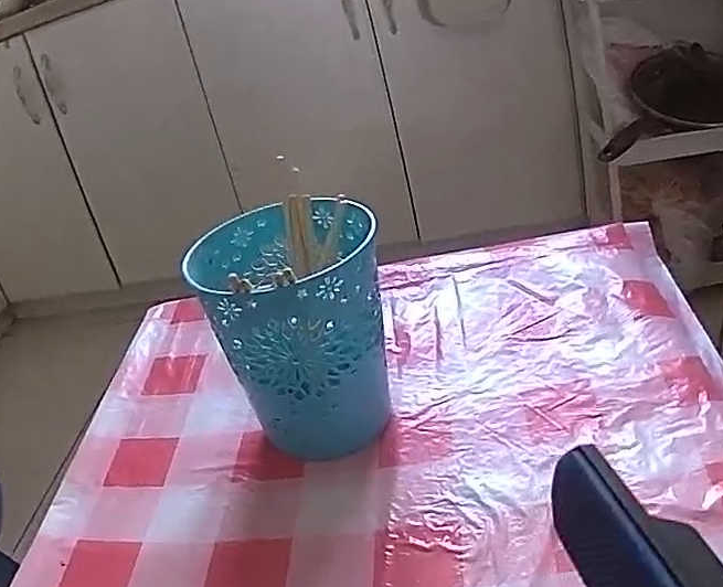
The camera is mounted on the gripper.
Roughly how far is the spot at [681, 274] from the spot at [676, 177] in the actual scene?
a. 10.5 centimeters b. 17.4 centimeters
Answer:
b
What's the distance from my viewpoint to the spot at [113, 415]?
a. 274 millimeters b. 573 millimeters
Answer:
b
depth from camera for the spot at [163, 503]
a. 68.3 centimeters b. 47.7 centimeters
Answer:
b
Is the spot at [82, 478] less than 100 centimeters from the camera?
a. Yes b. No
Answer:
a
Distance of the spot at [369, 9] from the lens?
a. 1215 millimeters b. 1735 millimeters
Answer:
a
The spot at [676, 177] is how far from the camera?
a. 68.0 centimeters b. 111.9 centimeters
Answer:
b
